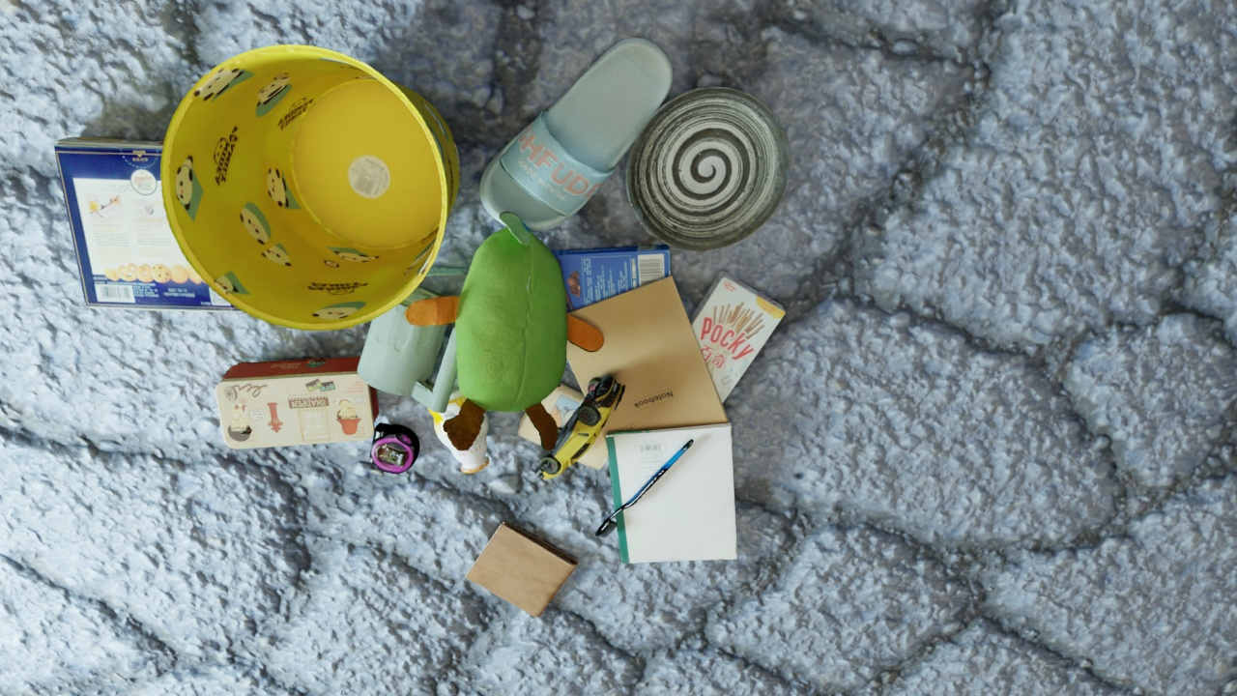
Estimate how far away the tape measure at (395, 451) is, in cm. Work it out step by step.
Opposite edges: (395, 423), (395, 473)
Real size: about 6.0 cm
Size in the image = 473 - 423 = 50 px
Focal length: about 890 px
Depth = focal length * real size / size in the image = 890 * 6.0 / 50 = 106.8 cm
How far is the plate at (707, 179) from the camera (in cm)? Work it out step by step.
Opposite edges: (706, 87), (706, 251)
Real size: about 17.4 cm
Size in the image = 251 - 87 = 164 px
Depth = focal length * real size / size in the image = 890 * 17.4 / 164 = 94.4 cm
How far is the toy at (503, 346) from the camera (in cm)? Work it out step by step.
Opposite edges: (456, 448), (584, 321)
Real size: about 19.0 cm
Size in the image = sqrt((584 - 456)^2 + (448 - 321)^2) = 180 px
Depth = focal length * real size / size in the image = 890 * 19.0 / 180 = 93.9 cm
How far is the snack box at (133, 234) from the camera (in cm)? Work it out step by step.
Opposite edges: (55, 143), (232, 309)
Real size: about 26.3 cm
Size in the image = sqrt((232 - 55)^2 + (309 - 143)^2) = 243 px
Depth = focal length * real size / size in the image = 890 * 26.3 / 243 = 96.3 cm
